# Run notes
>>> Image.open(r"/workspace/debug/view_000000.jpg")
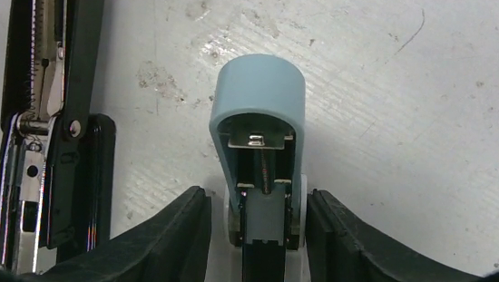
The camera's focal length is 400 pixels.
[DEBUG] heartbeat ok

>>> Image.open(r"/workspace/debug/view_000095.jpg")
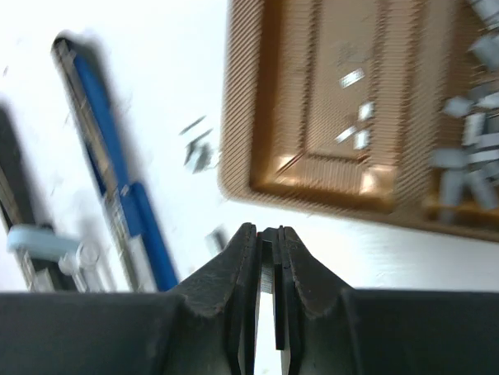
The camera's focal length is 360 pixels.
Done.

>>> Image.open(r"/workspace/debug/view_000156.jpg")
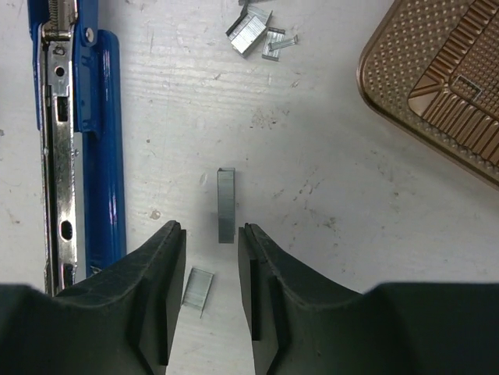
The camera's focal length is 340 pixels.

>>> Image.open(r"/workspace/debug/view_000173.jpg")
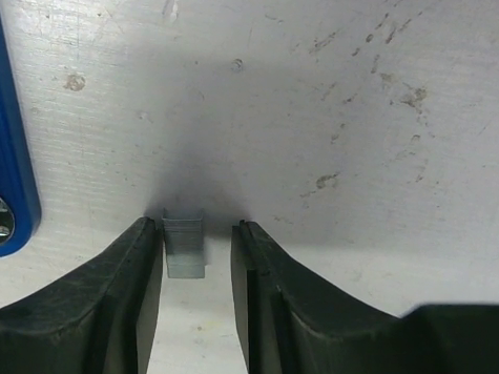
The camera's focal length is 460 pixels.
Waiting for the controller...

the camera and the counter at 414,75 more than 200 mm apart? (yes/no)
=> No
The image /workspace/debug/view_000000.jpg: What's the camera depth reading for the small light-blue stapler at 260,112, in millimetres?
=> 84 mm
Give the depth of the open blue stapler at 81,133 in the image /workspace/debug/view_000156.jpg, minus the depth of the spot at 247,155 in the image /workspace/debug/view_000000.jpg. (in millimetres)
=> 38 mm
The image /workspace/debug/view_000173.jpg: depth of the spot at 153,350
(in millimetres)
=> 190 mm
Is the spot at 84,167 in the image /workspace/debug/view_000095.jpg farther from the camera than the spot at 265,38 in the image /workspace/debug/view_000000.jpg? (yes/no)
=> Yes
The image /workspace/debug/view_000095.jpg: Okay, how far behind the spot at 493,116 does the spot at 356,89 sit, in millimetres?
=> 34 mm
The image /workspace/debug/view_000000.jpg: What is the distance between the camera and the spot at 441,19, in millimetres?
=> 146 mm
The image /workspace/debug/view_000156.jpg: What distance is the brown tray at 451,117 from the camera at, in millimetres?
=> 158 mm
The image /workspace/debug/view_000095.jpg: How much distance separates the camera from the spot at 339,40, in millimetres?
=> 246 mm
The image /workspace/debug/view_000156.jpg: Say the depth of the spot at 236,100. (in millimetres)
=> 164 mm
